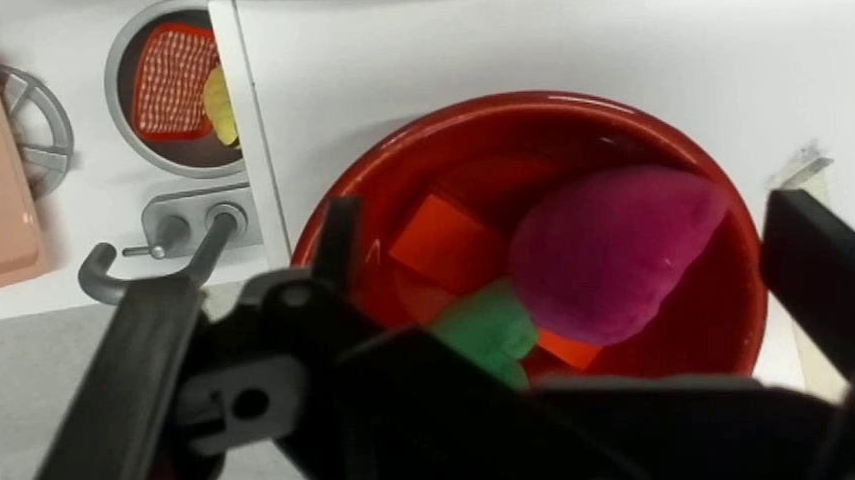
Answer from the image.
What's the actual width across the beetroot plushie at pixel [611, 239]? 0.051 m
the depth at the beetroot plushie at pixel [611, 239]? 0.226 m
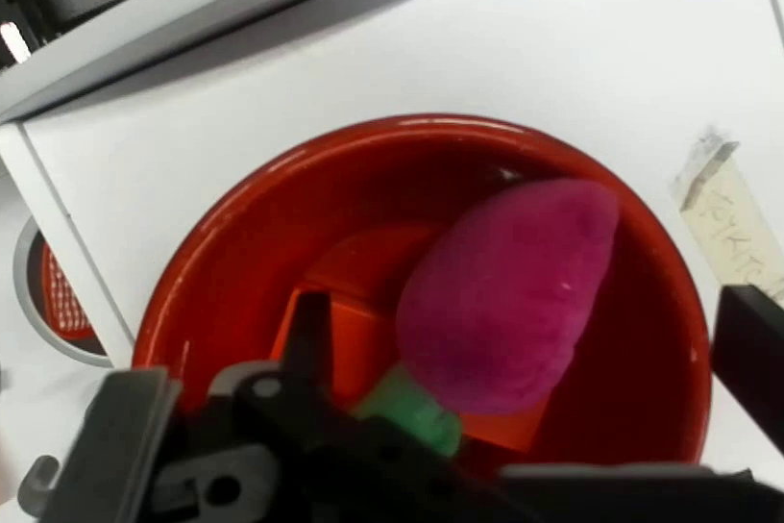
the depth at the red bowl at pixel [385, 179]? 0.204 m
